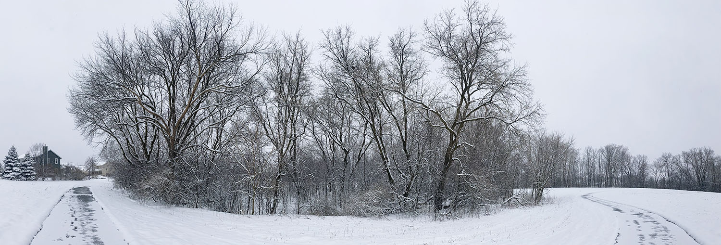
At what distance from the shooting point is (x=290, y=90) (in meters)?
24.0

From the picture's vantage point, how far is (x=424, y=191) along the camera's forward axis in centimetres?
1972

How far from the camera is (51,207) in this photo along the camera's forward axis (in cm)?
1269

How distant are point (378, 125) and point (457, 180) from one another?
17.9 feet

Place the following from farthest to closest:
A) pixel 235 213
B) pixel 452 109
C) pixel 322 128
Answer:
pixel 322 128, pixel 452 109, pixel 235 213

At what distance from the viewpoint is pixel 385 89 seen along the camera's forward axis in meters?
18.5

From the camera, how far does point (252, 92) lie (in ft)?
69.8

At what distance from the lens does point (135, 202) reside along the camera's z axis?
60.8 ft

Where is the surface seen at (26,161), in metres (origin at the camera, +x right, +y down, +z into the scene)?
(-47.64, 5.55, 50.59)

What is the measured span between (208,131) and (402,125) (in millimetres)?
12969

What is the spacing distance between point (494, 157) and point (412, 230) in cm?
1468

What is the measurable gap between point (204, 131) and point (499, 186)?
20078mm

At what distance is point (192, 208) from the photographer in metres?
17.0

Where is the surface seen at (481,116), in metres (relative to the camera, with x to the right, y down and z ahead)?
(6.75, -0.35, 19.73)

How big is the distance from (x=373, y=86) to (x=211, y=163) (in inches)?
399

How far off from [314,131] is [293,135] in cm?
385

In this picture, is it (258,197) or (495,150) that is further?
(495,150)

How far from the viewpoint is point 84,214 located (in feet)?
37.5

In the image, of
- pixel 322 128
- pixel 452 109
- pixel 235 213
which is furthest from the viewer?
pixel 322 128

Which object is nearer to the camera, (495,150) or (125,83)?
(125,83)

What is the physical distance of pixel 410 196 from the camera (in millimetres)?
19500

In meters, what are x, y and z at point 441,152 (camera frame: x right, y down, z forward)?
(4.52, 1.69, 19.81)
